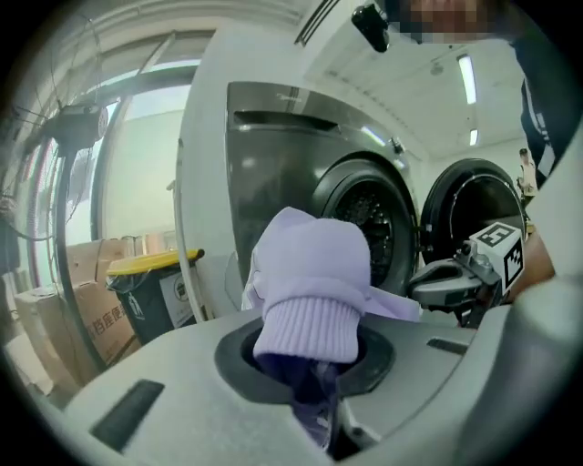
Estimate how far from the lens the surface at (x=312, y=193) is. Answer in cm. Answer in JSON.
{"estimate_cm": 20.6}
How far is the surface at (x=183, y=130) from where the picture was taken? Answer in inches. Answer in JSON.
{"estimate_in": 26.9}
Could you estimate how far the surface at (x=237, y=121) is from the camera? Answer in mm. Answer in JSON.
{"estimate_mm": 157}
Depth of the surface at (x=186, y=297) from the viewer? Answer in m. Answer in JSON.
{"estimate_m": 0.482}
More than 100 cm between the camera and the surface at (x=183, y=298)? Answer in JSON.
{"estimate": false}
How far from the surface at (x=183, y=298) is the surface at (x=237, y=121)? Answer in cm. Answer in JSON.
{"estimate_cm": 67.3}
